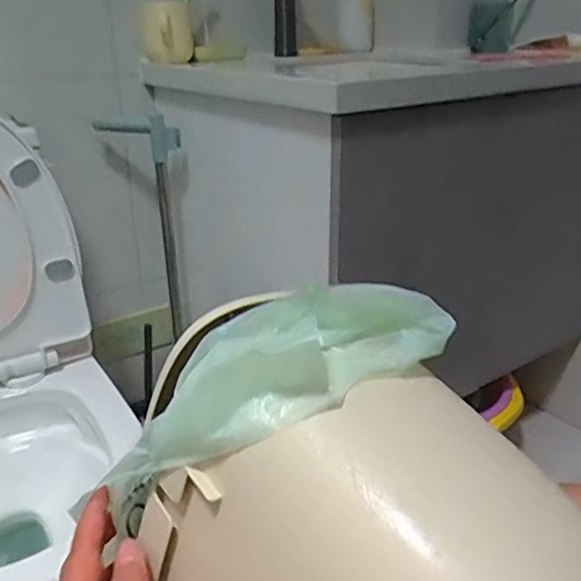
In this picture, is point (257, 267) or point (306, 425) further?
point (257, 267)

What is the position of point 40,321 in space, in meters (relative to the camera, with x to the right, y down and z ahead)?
(-0.369, 0.046, 0.905)

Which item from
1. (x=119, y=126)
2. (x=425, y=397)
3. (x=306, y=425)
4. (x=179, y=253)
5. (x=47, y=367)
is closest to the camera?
(x=306, y=425)

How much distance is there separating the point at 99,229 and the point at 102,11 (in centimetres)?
40.6

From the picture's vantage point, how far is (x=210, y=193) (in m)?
1.090

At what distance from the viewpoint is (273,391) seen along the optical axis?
0.911 ft

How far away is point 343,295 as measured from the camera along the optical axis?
315mm

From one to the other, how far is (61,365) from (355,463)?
781 mm

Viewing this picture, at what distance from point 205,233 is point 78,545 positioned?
85.7 centimetres

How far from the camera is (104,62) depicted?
1104mm

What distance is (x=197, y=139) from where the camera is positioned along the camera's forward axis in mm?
1043

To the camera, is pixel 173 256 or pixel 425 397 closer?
pixel 425 397

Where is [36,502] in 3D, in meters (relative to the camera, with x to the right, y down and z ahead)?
(-0.369, 0.308, 0.887)

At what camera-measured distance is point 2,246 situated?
855 millimetres

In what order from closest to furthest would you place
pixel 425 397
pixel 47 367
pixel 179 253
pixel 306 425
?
pixel 306 425 → pixel 425 397 → pixel 47 367 → pixel 179 253

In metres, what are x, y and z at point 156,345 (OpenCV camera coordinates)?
(-0.278, 0.115, 1.272)

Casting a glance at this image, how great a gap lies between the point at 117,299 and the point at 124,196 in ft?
0.767

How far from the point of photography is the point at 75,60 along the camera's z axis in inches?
42.87

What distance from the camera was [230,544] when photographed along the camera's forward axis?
0.292 metres

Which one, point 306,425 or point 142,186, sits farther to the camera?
point 142,186

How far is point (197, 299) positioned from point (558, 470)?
895mm

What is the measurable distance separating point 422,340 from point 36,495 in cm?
76.7

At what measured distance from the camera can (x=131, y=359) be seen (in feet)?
4.119
